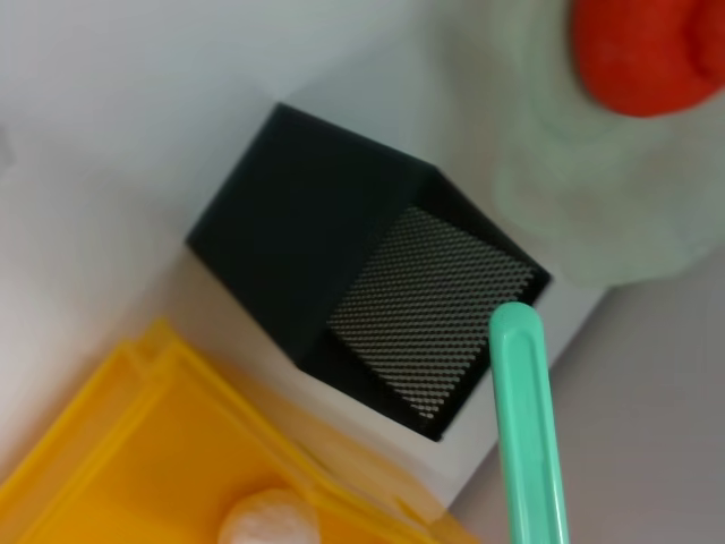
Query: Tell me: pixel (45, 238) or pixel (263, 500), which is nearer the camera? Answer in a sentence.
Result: For pixel (45, 238) versus pixel (263, 500), closer to the camera is pixel (45, 238).
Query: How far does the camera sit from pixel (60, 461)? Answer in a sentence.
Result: The z-distance from the camera to pixel (60, 461) is 24.3 centimeters.
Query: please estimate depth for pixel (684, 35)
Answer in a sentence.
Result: The image puts pixel (684, 35) at a depth of 30.9 centimeters.
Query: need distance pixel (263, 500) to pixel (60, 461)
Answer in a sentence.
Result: The distance of pixel (263, 500) from pixel (60, 461) is about 11.5 centimeters.
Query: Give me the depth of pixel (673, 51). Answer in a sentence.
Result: Looking through the camera, pixel (673, 51) is about 31.3 centimeters away.
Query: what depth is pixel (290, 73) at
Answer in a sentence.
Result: The distance between the camera and pixel (290, 73) comes out to 28.2 centimeters.
